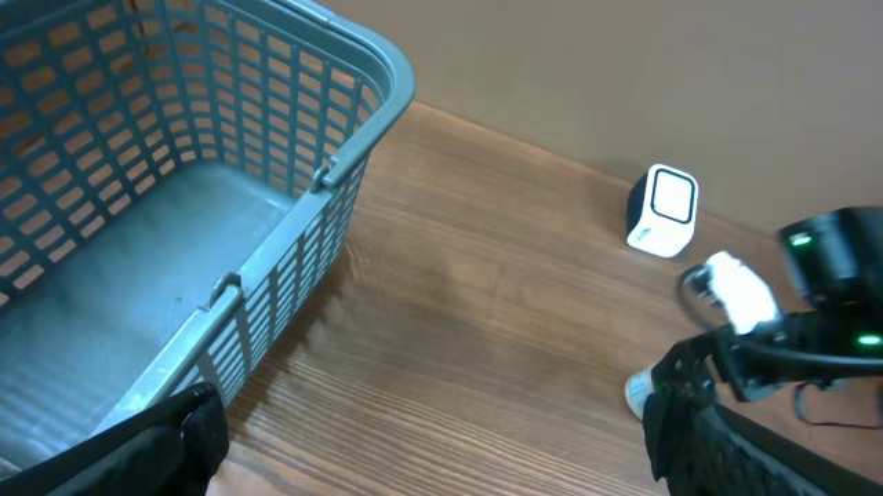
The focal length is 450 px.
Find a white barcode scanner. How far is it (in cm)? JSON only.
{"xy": [664, 197], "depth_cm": 70.1}
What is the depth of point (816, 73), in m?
0.605
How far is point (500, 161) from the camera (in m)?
0.766
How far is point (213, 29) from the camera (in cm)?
44.4
